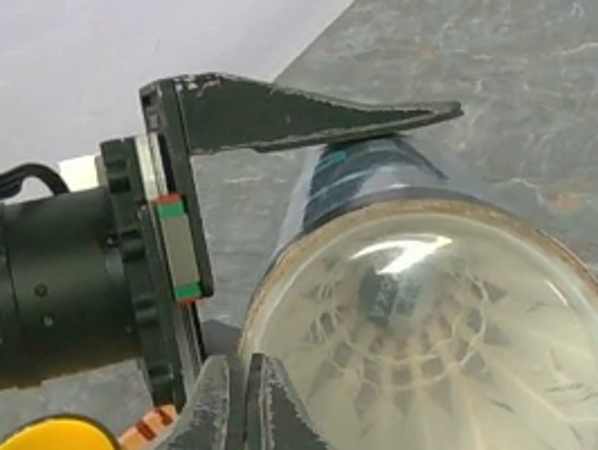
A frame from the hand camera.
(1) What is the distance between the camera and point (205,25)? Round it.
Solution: around 69 centimetres
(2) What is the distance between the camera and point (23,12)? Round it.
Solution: around 59 centimetres
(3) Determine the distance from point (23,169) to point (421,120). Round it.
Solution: around 13 centimetres
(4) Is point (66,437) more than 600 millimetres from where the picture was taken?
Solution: no
